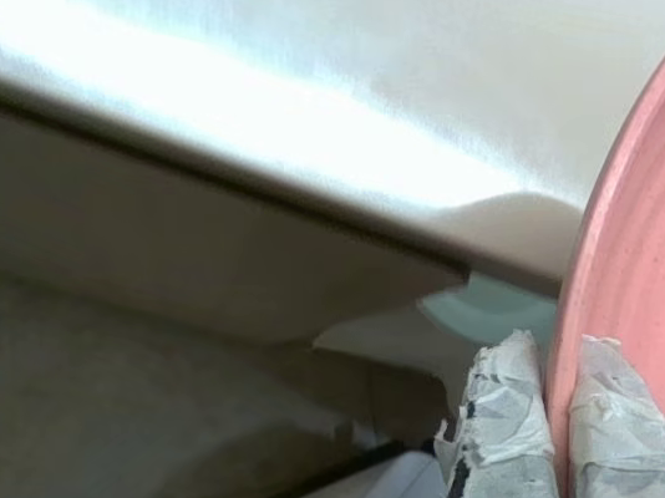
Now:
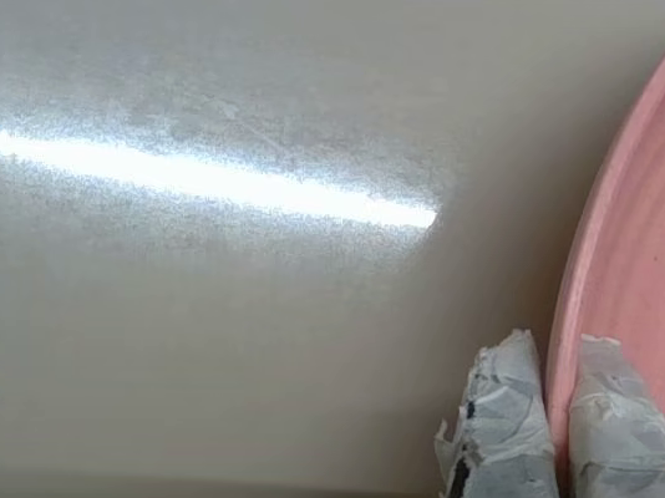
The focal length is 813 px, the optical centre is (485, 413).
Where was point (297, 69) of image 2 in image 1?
out of view
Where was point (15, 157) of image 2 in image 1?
out of view
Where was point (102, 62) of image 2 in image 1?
out of view
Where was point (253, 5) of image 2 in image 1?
out of view
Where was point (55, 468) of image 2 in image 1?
out of view
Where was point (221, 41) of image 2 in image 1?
out of view
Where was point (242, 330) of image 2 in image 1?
out of view
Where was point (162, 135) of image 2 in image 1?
out of view
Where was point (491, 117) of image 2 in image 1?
out of view
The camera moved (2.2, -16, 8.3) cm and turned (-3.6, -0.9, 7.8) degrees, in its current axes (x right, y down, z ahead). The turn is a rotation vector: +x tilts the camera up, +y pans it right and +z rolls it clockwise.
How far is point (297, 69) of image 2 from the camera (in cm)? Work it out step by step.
Match in image 1: out of view, so can't triangulate
Estimated depth ~ 14.7 cm
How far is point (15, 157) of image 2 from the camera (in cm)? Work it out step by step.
Match in image 1: out of view, so can't triangulate
Estimated depth ~ 13.2 cm
